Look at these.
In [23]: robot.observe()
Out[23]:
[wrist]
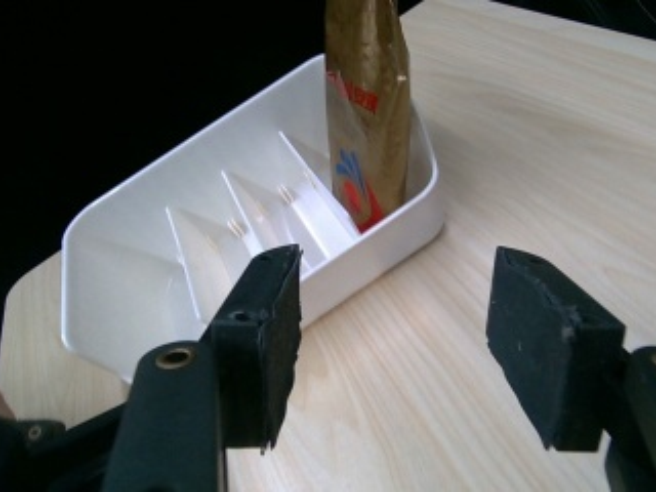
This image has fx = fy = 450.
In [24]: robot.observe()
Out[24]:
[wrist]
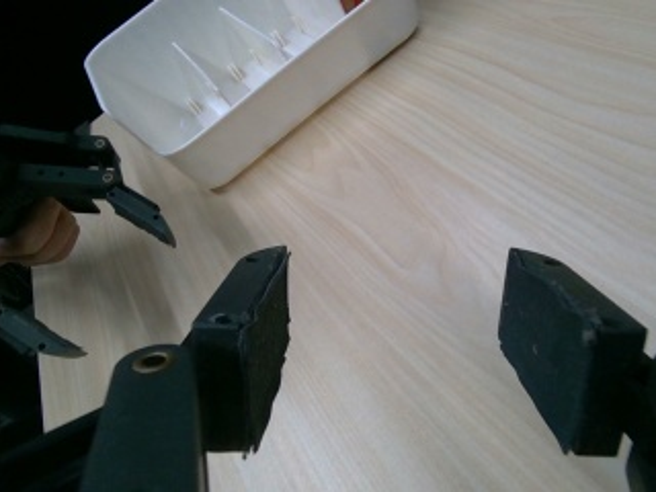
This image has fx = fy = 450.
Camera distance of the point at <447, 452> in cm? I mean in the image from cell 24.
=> 17.4 centimetres
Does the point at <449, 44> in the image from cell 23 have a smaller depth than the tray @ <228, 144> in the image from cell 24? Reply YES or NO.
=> NO
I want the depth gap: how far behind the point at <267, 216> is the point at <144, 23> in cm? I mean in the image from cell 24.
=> 6.4 centimetres
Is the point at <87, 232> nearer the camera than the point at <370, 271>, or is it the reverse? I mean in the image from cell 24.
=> The point at <370, 271>
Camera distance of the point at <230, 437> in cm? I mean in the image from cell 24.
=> 7.5 centimetres
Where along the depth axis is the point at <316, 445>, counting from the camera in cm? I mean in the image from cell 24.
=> 20.1 centimetres
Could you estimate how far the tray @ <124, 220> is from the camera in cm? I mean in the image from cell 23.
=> 33.9 centimetres
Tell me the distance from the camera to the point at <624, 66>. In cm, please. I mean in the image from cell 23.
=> 32.2 centimetres
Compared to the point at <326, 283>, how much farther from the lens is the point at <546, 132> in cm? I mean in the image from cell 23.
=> 4.7 centimetres
